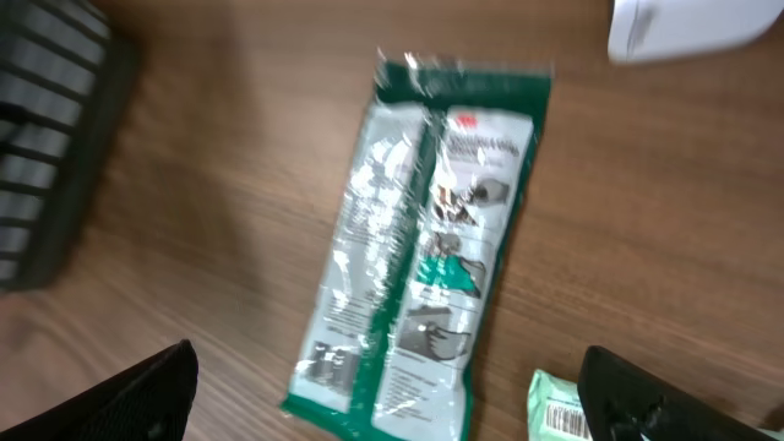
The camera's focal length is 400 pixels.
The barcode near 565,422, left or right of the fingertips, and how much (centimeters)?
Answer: Right 10.3cm.
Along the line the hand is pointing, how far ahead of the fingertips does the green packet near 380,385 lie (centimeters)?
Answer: Around 13.1cm.
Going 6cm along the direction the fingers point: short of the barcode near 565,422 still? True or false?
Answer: True.
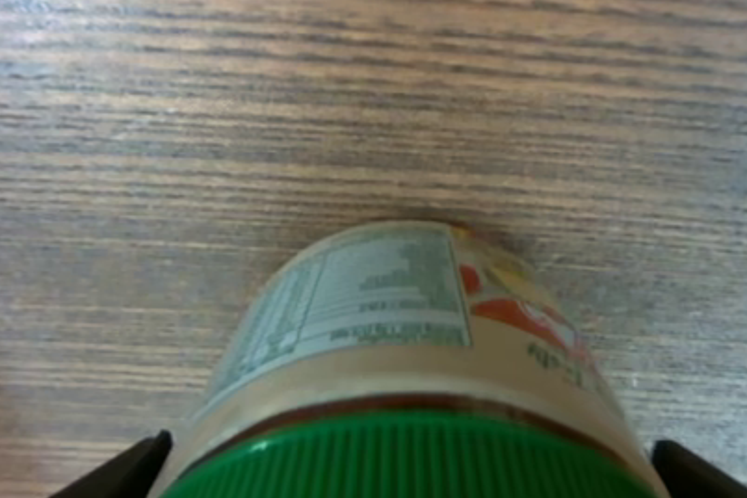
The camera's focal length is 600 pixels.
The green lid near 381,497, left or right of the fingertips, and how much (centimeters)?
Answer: Left 0.2cm.
